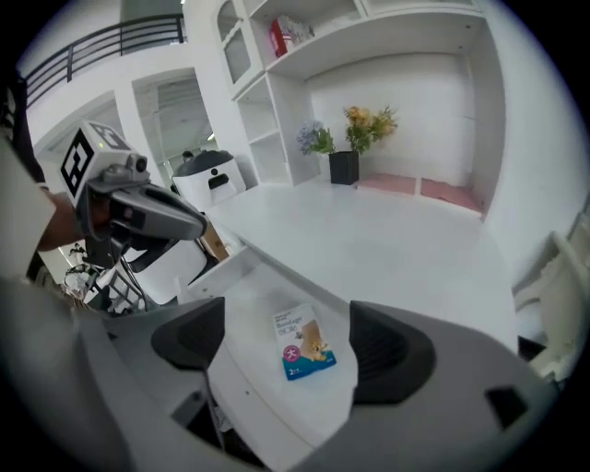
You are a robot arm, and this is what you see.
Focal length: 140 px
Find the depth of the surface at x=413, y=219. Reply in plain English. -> Around 25.7 cm.
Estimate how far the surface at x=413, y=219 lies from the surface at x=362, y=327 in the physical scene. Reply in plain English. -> approx 32.7 cm
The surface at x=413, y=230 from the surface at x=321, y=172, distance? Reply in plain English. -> Roughly 60.7 cm in a straight line.
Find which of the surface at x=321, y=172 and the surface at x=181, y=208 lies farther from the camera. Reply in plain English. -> My answer is the surface at x=321, y=172.
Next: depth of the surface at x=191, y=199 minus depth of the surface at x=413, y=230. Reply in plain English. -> Depth difference is 68.9 cm.
